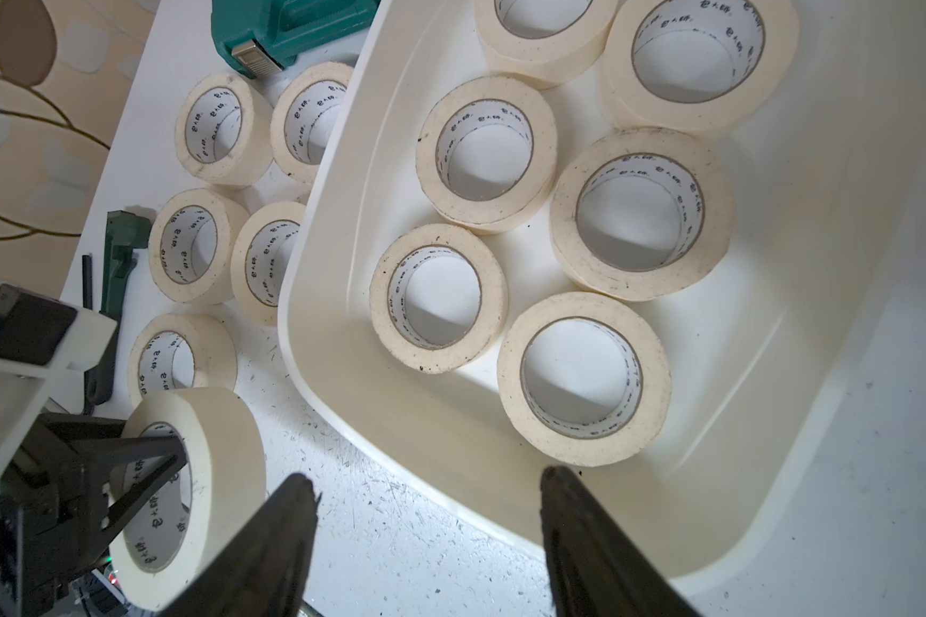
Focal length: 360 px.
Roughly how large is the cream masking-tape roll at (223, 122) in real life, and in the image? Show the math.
Real size ≈ 11.3 cm
Opposite edges: (223, 72), (223, 184)
Apparent size = 184 − 72 = 112 px
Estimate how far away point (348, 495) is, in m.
0.336
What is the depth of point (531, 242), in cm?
30.7
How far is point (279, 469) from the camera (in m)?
0.360
